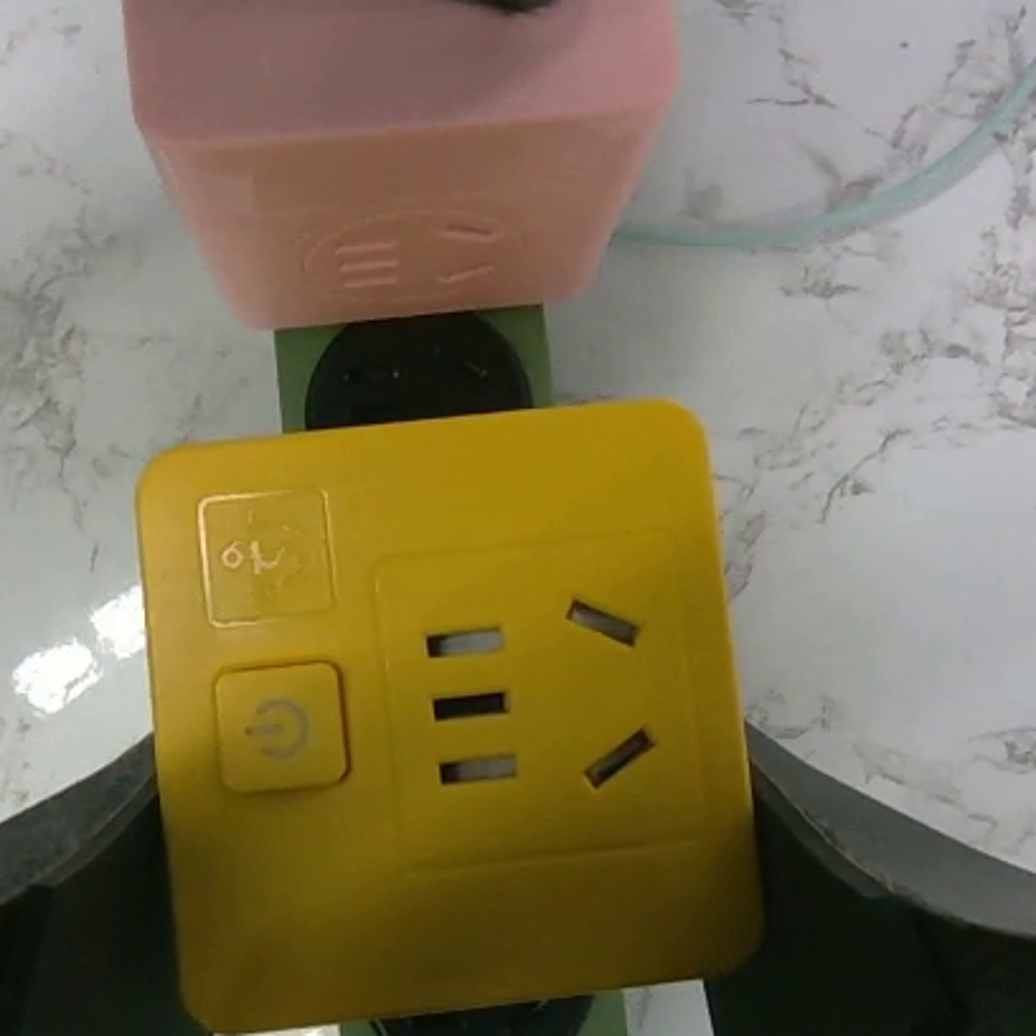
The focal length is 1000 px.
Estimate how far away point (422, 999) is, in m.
0.10
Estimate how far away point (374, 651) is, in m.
0.10
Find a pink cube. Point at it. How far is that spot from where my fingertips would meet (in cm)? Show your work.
Where the fingertips would meet: at (462, 712), depth: about 14.9 cm
Pink cube: at (374, 151), depth: about 11.0 cm
Forward = object depth - fingertip depth = 11.0 - 14.9 = -3.9 cm
Right of the fingertips: about -0.9 cm
Down from the fingertips: about -6.8 cm
Straight-line distance = sqrt(forward^2 + right^2 + down^2) = sqrt((-3.9)^2 + (-0.9)^2 + (-6.8)^2) = 7.9 cm
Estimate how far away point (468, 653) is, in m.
0.10
